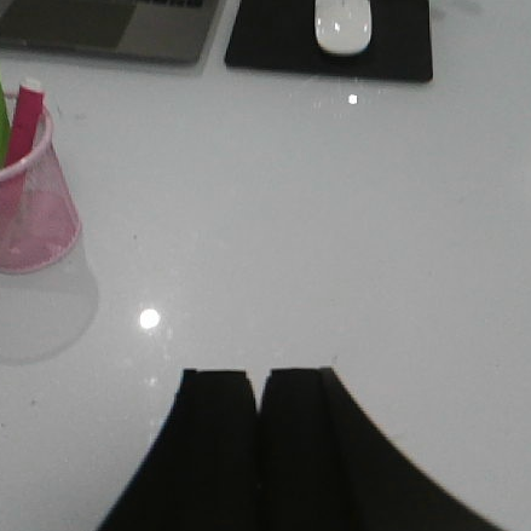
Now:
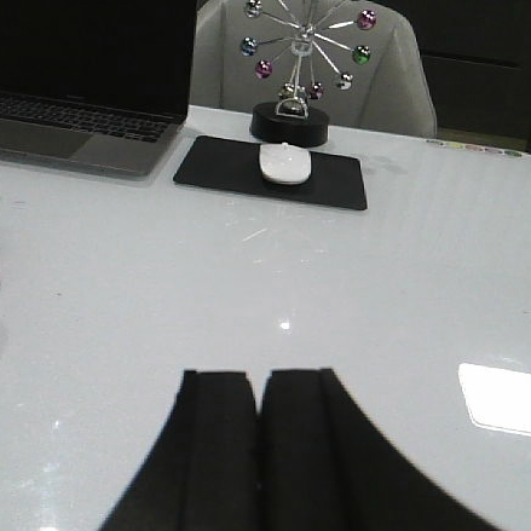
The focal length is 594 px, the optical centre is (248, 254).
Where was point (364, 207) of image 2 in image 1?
[431, 75]
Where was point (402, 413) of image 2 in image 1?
[451, 348]
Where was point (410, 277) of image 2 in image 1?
[473, 177]
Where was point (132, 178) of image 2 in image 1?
[182, 66]
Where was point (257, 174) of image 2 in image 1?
[313, 44]
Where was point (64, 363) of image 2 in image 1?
[150, 315]
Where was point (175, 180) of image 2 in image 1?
[227, 62]
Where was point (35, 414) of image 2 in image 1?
[134, 370]
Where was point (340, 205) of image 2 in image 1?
[405, 76]
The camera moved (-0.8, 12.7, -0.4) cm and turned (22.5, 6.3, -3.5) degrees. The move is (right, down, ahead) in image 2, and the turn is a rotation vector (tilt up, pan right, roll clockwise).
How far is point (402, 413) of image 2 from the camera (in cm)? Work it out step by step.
In image 1: (451, 348)
Lens distortion: small
Without the rotation = (451, 348) rotated by (-22.5, -6.3, 3.5) degrees = (391, 622)
Shift in y = 622 - 413 = 209 px
Pixels from centre = 622 - 254 = 368 px
Depth = (focal length × move down - pixels from centre × move ahead) / shift = (594 × 12.7 - 368 × (-0.4)) / 209 = (7543.8 - (-147.2)) / 209 = 7691 / 209 = 36.8 cm
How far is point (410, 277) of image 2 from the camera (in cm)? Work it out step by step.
In image 1: (473, 177)
Lens distortion: small
Without the rotation = (473, 177) rotated by (-22.5, -6.3, 3.5) degrees = (403, 425)
Shift in y = 425 - 277 = 148 px
Pixels from centre = 425 - 254 = 171 px
Depth = (focal length × move down - pixels from centre × move ahead) / shift = (594 × 12.7 - 171 × (-0.4)) / 148 = (7543.8 - (-68.4)) / 148 = 7612.2 / 148 = 51.4 cm
